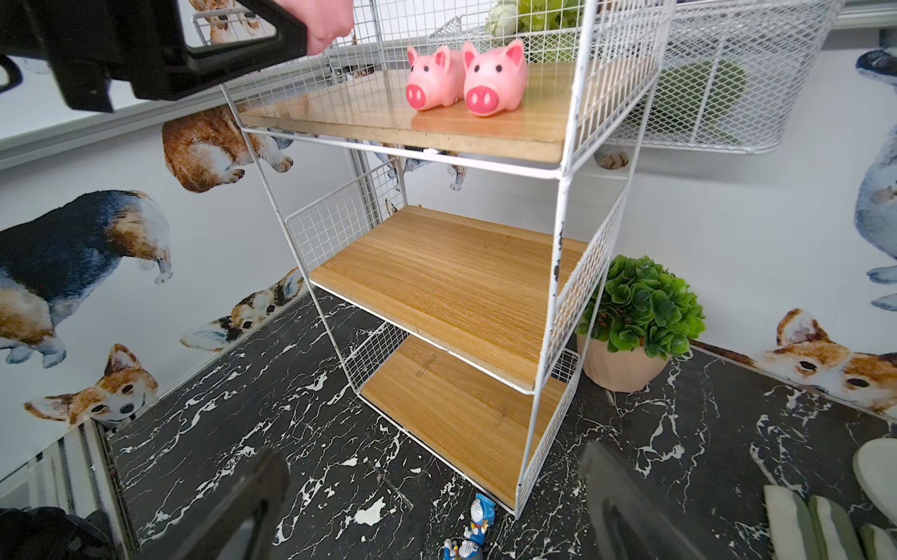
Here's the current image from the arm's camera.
- remaining stroke from the fingertips to the potted plant: 0.250m
- remaining stroke from the fingertips to the pink pig seen at (496, 68): 0.125m
- Vertical direction from the tool axis to the pink pig seen at (496, 68) in wrist view: Up
- gripper lateral delta to the potted plant: Right 0.248m
- the pink pig seen at (496, 68) lateral offset from the fingertips: Right 0.029m
